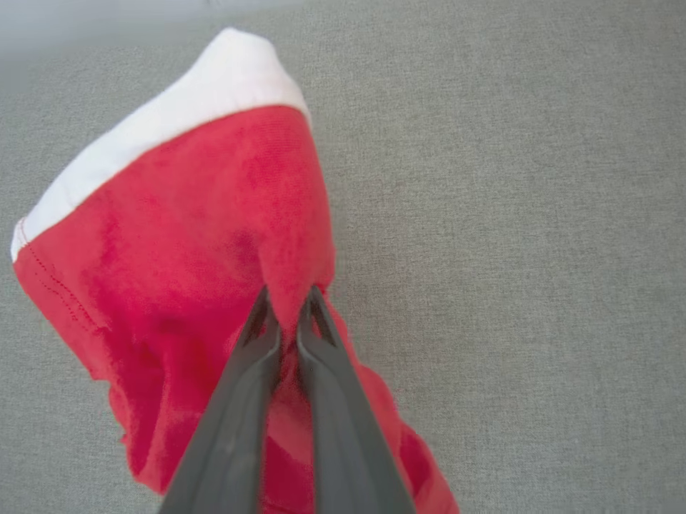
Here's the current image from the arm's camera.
[request] Distance of the spot at pixel (670, 435) from the lens? No need to be exact.
[reply] approx. 19 cm
[request] depth from camera for the spot at pixel (518, 248)
No need to be exact.
[reply] approx. 21 cm
[request] If I drew a straight line from the spot at pixel (660, 340) to the spot at pixel (373, 152), how long would it be? No need to be exact.
[reply] approx. 19 cm
[request] What is the depth value of the spot at pixel (419, 345)? No need to be exact.
[reply] approx. 20 cm
[request] So is the spot at pixel (373, 152) further from the camera than 9.3 cm, would you say?
[reply] yes
